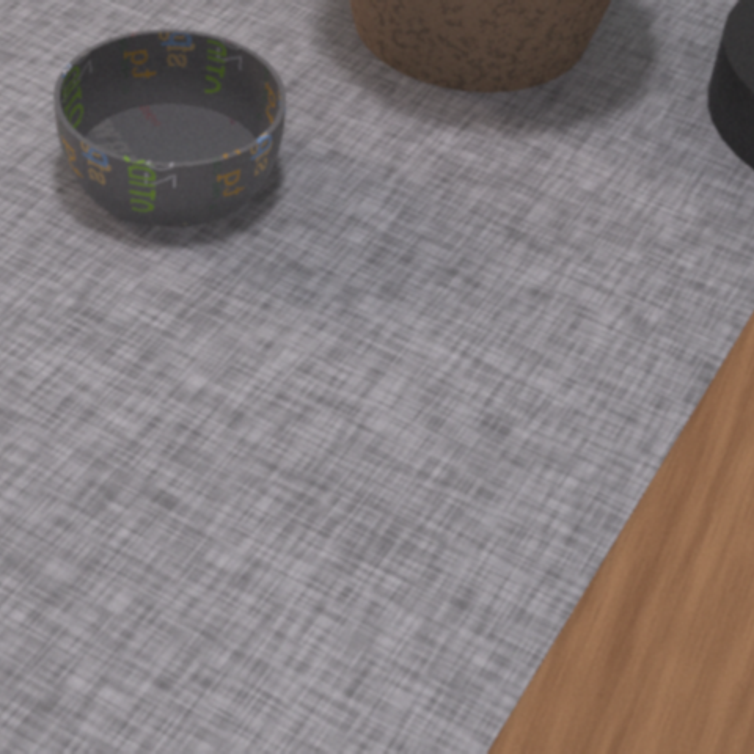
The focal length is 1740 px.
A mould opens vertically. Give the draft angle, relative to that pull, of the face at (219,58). Approx. 3 deg
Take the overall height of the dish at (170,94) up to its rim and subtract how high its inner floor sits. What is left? Approx. 24 millimeters
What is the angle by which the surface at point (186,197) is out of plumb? Approx. 8 deg
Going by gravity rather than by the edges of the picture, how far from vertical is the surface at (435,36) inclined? Approx. 13 deg
